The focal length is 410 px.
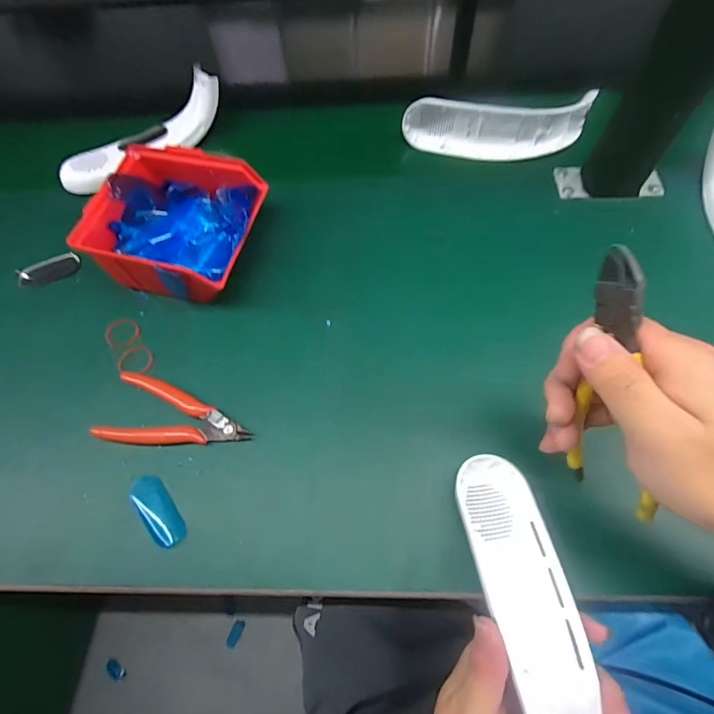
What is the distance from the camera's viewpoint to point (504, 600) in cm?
25.3

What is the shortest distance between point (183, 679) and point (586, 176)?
120.1 centimetres

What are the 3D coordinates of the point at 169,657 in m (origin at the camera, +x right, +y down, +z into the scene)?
(-0.422, 0.677, 0.920)

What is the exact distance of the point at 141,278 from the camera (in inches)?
14.83

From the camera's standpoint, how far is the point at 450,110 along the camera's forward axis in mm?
437

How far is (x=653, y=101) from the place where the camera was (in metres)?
0.330

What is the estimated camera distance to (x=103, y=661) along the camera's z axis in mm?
924

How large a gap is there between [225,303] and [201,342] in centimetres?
4.5

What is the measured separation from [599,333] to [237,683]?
1086mm

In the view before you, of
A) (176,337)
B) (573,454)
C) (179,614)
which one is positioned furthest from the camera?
(179,614)

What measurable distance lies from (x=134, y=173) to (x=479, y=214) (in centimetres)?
34.1

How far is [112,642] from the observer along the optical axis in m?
0.928

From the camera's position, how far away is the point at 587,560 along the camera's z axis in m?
0.316

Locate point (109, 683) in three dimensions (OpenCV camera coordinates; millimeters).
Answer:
(-559, 737, 923)

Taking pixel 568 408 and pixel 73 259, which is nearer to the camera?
pixel 568 408

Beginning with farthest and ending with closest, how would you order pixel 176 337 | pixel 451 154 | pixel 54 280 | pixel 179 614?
pixel 179 614 → pixel 451 154 → pixel 54 280 → pixel 176 337

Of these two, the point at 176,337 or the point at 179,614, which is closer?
the point at 176,337

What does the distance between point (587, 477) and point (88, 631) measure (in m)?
1.116

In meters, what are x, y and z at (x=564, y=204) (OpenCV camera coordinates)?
(0.207, -0.153, 0.408)

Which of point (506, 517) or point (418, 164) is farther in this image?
point (418, 164)

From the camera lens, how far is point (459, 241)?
0.416 m

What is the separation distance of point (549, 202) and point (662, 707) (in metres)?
0.494

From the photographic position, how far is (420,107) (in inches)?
17.34
